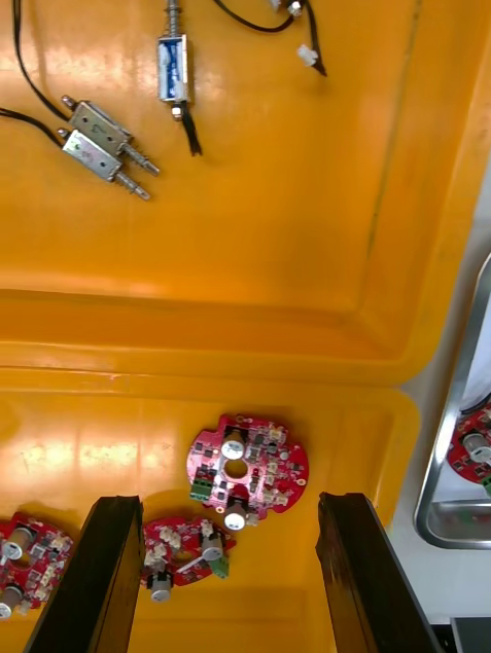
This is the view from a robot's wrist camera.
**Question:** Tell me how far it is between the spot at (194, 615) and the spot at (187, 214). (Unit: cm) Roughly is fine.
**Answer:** 36 cm

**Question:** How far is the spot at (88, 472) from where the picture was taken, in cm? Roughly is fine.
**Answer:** 30 cm

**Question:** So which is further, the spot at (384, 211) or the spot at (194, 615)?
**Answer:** the spot at (194, 615)

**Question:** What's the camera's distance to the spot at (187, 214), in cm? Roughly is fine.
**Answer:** 24 cm

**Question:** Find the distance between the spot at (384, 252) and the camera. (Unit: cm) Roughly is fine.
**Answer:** 24 cm

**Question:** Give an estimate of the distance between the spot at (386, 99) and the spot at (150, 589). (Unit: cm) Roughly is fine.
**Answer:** 42 cm

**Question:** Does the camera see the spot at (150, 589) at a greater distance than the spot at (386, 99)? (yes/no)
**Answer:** yes

